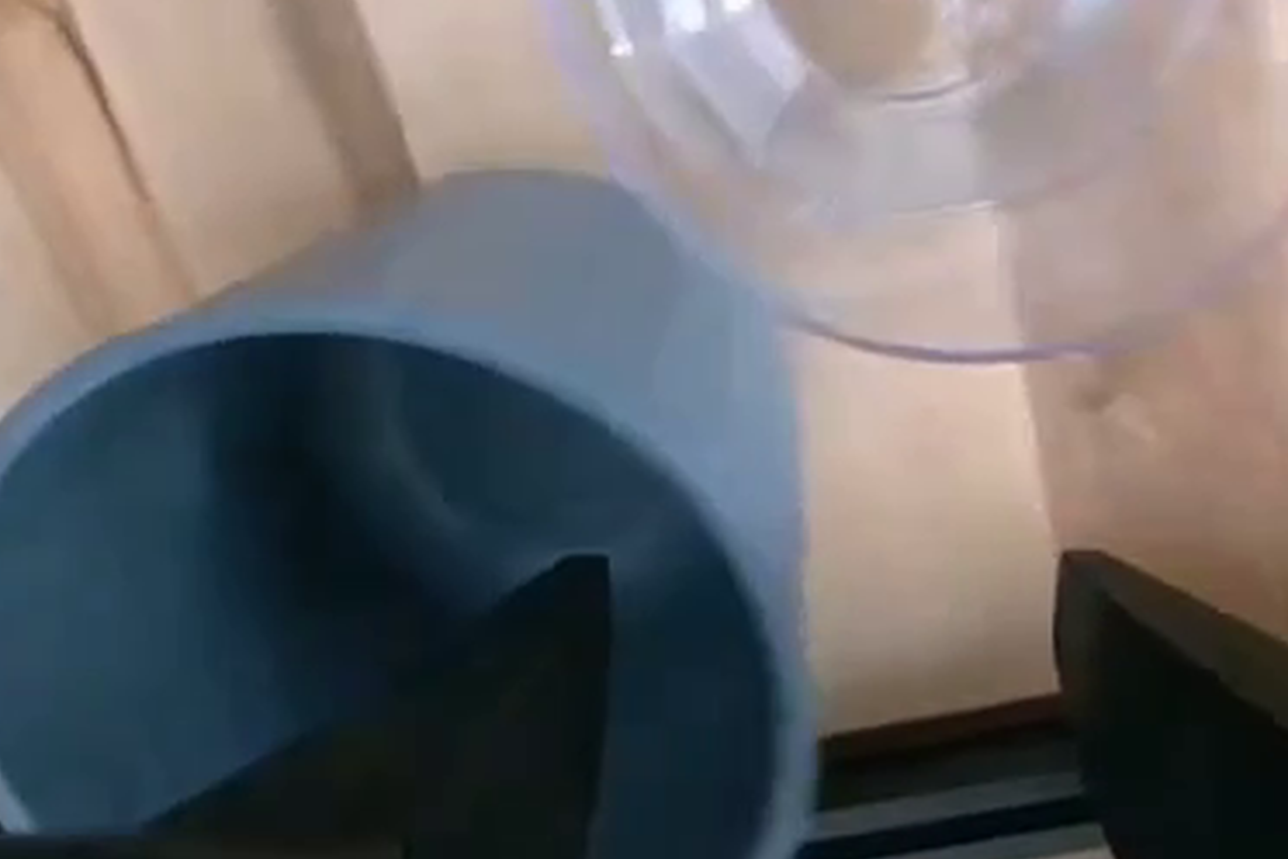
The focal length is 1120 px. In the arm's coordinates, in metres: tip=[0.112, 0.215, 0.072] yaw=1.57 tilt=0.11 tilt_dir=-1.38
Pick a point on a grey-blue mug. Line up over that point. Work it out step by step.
Grey-blue mug: pixel (392, 562)
Going straight down, the gripper lands at: (863, 340)
Offset right in the picture ≈ -0.075 m
Offset up in the picture ≈ -0.035 m
Picture right, in the arm's axes = (cos(yaw), sin(yaw)) = (cos(1.57), sin(1.57)) = (0.001, 1.000)
Picture up, in the arm's axes = (-sin(yaw), cos(yaw)) = (-1.000, 0.001)
Move = offset right · picture right + offset up · picture up = -0.075 · (0.001, 1.000) + (-0.035) · (-1.000, 0.001) = (0.035, -0.075) m
New position = tip + move = (0.112, 0.215) + (0.035, -0.075) = (0.147, 0.140) m
Distance to move = √(0.035² + (-0.075)²) = 0.083 m
Lined up to begin with (within 0.02 m)? 0.083 ≥ 0.02, so no
